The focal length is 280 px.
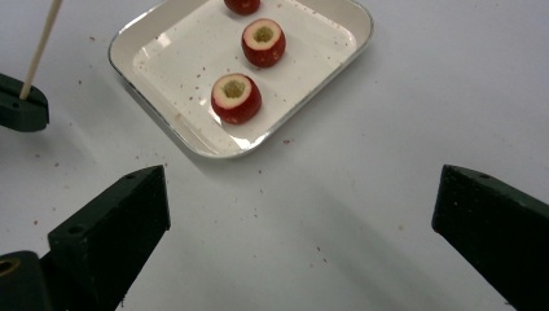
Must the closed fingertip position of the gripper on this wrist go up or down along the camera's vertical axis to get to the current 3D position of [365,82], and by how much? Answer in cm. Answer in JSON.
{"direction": "up", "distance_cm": 5.5}

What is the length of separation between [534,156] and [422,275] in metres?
0.093

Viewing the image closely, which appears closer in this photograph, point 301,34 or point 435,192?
point 435,192

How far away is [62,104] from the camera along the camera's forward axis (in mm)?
212

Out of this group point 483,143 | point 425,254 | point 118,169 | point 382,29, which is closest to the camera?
point 425,254

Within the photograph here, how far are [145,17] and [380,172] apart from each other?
0.207 meters

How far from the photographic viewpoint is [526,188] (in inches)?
5.78

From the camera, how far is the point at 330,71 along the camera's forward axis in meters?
0.191

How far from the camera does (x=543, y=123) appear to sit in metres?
0.161

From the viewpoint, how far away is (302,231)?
15.1cm

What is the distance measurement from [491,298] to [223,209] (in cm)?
13.7

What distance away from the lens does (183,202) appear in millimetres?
166

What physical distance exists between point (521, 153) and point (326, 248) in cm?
12.1

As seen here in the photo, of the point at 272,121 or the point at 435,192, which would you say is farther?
the point at 272,121

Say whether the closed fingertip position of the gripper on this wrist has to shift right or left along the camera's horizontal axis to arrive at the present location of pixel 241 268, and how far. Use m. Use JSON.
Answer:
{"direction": "left", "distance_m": 0.026}

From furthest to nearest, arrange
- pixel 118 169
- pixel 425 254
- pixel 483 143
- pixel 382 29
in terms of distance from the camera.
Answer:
pixel 382 29, pixel 118 169, pixel 483 143, pixel 425 254

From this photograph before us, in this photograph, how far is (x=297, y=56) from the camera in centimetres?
20.0

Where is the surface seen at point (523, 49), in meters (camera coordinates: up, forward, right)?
(0.069, 0.184, 0.164)

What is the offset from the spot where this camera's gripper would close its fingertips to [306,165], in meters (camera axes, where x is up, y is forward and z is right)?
(0.001, 0.055, 0.010)

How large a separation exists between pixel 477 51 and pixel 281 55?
13.2 centimetres

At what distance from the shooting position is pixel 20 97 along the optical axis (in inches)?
6.03

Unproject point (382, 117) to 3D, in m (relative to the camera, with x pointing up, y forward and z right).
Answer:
(0.024, 0.175, 0.068)

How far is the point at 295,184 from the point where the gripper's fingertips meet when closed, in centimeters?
5.2

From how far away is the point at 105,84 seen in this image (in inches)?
8.47

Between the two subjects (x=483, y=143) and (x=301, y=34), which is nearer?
(x=483, y=143)

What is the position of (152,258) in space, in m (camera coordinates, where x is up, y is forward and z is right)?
(-0.057, 0.153, -0.067)
